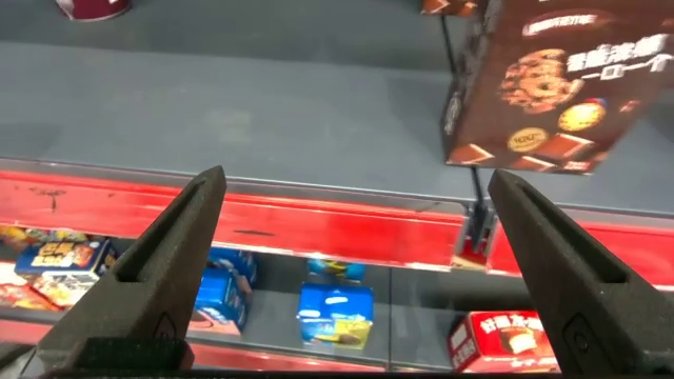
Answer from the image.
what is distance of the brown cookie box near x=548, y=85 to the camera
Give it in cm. 17.5
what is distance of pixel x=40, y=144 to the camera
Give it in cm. 23.5
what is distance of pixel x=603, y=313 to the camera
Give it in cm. 7.0
